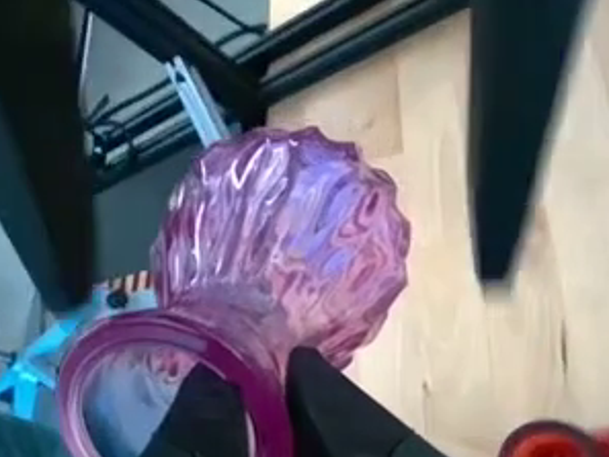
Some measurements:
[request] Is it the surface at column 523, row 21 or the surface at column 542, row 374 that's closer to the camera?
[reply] The surface at column 523, row 21, by the look of it.
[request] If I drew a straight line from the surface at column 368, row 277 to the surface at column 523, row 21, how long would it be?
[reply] 5.5 cm or so.
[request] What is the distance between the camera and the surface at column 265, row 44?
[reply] Maybe 65.2 cm.
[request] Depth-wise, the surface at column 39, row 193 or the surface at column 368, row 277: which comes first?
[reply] It looks like the surface at column 39, row 193 is nearer.
